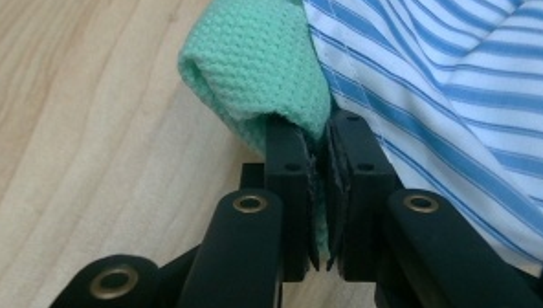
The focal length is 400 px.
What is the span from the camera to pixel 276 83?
0.094 metres

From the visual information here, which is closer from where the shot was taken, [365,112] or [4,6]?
[365,112]

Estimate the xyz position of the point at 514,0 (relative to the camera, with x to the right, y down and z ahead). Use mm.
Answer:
(90, -57, 143)

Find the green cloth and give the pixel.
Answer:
(257, 66)

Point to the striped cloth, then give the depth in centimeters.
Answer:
(466, 48), 13.4 centimeters

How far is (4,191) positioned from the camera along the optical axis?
0.403ft

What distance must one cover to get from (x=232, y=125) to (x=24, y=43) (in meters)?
0.095

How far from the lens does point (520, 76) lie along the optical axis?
12.1 centimetres

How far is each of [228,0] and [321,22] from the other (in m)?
0.024

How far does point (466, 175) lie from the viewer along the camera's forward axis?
10.3cm

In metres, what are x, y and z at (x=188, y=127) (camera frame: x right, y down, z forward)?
(-0.027, -0.009, 0.131)

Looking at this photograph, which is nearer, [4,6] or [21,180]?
[21,180]

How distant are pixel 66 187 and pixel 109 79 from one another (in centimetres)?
4.0

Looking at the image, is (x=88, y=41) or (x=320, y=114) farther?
(x=88, y=41)

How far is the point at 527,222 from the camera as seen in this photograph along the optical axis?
0.315 ft

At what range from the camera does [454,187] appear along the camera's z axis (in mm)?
104

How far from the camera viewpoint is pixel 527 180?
0.104 m

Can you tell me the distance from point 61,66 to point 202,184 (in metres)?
0.069

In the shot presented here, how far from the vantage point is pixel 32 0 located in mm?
154
